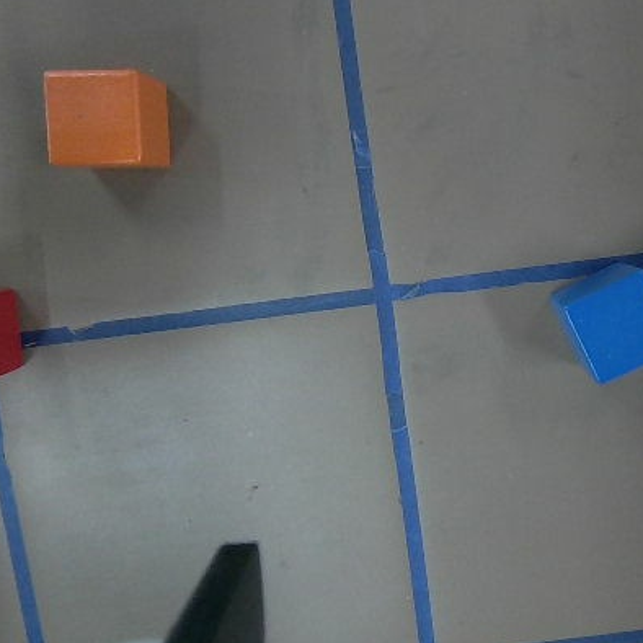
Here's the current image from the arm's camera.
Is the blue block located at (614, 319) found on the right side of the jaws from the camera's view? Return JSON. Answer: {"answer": true}
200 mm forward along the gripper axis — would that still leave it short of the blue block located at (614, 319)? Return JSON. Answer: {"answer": true}
